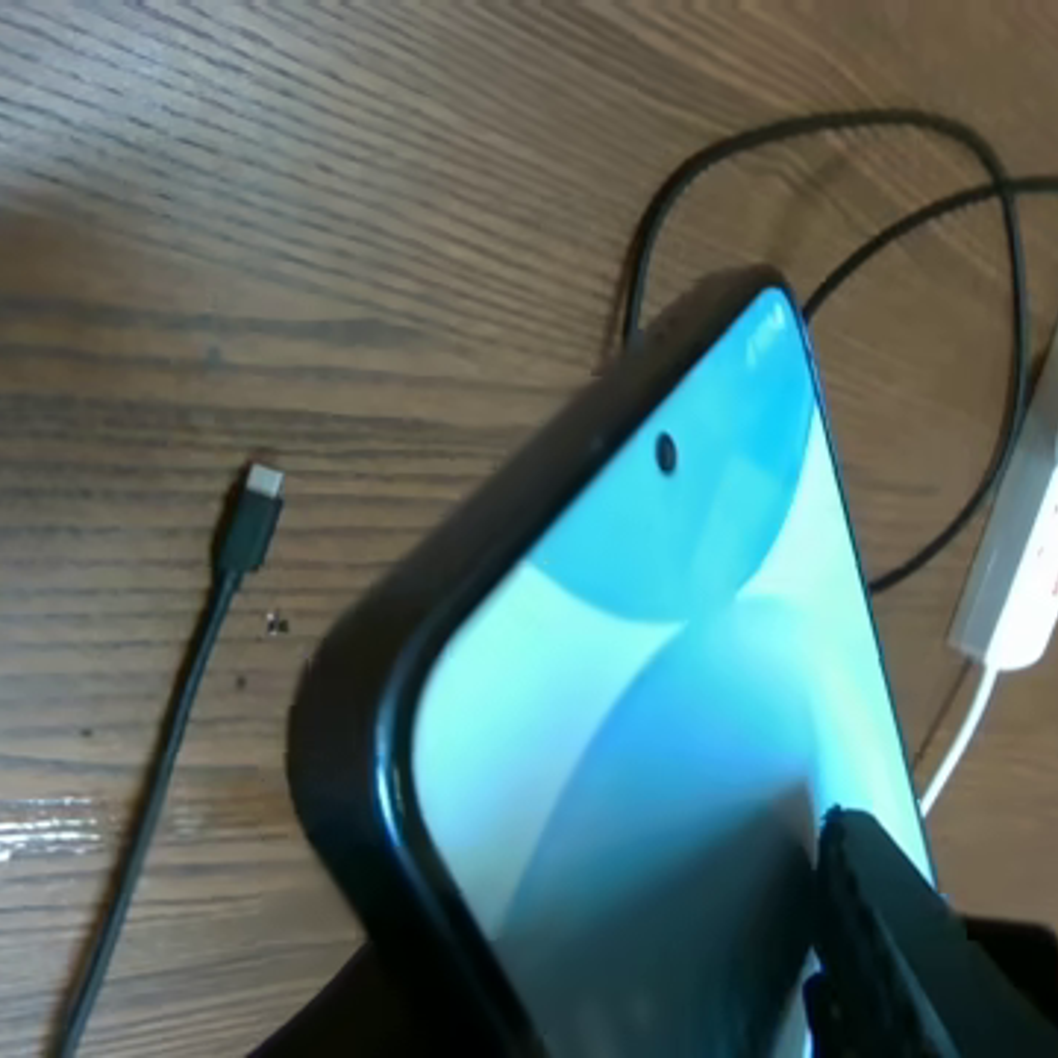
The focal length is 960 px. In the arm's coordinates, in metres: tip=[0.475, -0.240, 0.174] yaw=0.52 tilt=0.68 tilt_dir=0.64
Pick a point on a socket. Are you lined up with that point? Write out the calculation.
Socket: at (1056, 498)
Going straight down, the gripper lands at: (630, 868)
Offset right in the image ~ 0.368 m
Offset up in the image ~ -0.083 m (as if seen from straight overhead; perspective puts the point's pixel above the landing spot)
Image right, in the arm's axes = (cos(yaw), sin(yaw)) = (cos(0.52), sin(0.52)) = (0.868, 0.497)
Image up, in the arm's axes = (-sin(yaw), cos(yaw)) = (-0.497, 0.868)
Move = offset right * image right + offset up * image up = 0.368 * (0.868, 0.497) + (-0.083) * (-0.497, 0.868) = (0.361, 0.111) m
Target = tip + move = (0.475, -0.240) + (0.361, 0.111) = (0.836, -0.129) m
Distance to move = sqrt(0.361**2 + 0.111**2) = 0.378 m
Lined up (within 0.02 m)? 0.378 >= 0.02, so no
